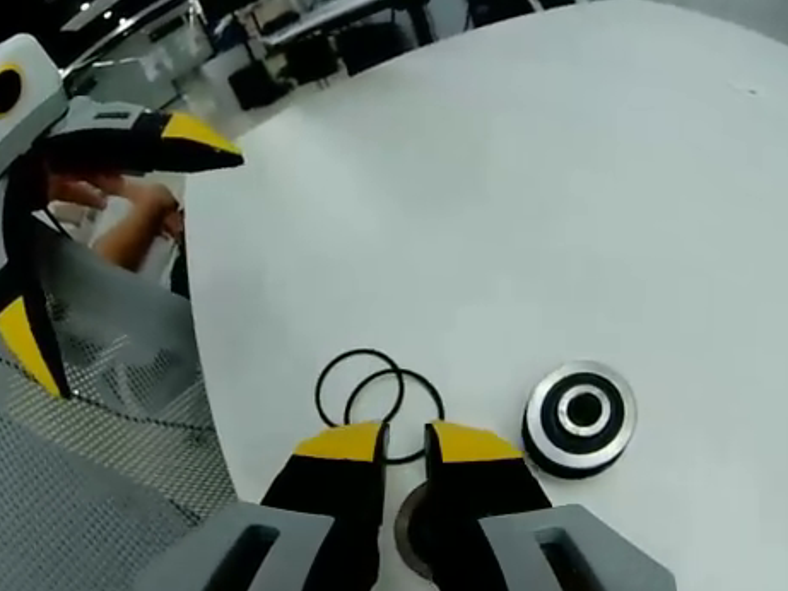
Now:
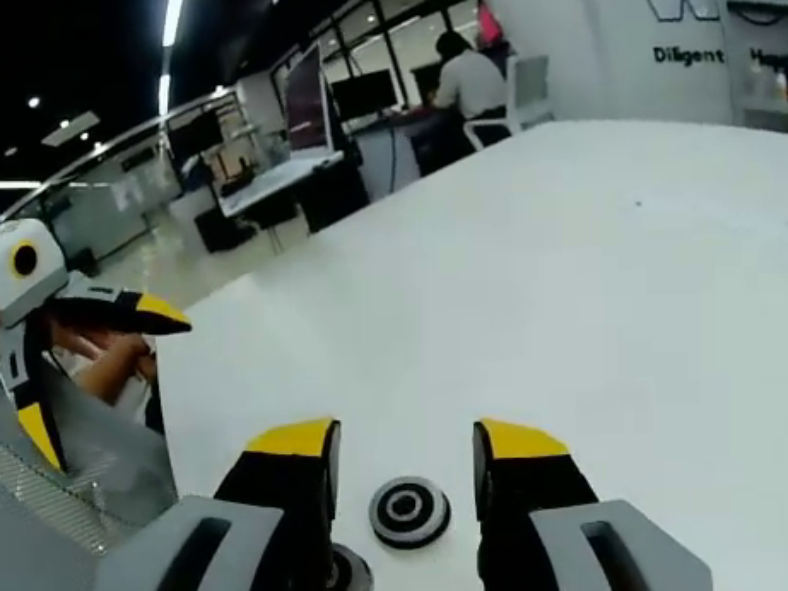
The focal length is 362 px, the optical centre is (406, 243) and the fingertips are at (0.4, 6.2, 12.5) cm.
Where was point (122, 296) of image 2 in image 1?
[142, 119]
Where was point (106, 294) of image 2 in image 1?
[121, 120]
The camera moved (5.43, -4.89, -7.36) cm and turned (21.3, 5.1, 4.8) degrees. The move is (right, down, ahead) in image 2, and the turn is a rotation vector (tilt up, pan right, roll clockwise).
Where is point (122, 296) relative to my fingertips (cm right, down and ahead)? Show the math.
Same point in image 1: (142, 119)
Lens distortion: too large to triangulate
Depth: about 21.5 cm
Right of the camera: about -22.1 cm
Down from the camera: about 4.1 cm
Offset = (right, down, depth) - fingertips = (-22.1, 4.1, 21.5) - (0.4, 6.2, 12.5) = (-22.5, -2.1, 9.0) cm
Between the fingers? no
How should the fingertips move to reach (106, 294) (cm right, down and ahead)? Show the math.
Same point in image 1: (121, 120)
Lens distortion: too large to triangulate
Depth: about 20.9 cm
Right of the camera: about -23.4 cm
Down from the camera: about 4.0 cm
Offset = (right, down, depth) - fingertips = (-23.4, 4.0, 20.9) - (0.4, 6.2, 12.5) = (-23.8, -2.2, 8.4) cm
Between the fingers? no
